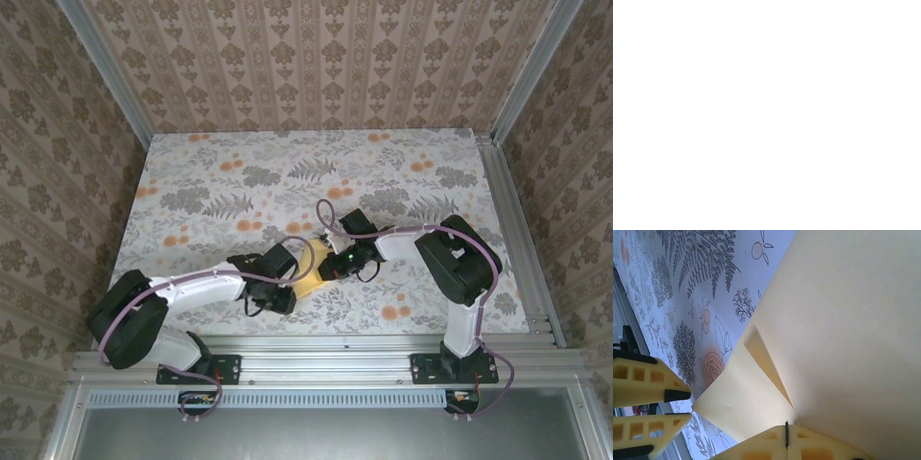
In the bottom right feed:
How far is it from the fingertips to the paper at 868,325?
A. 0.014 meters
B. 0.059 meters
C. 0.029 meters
B
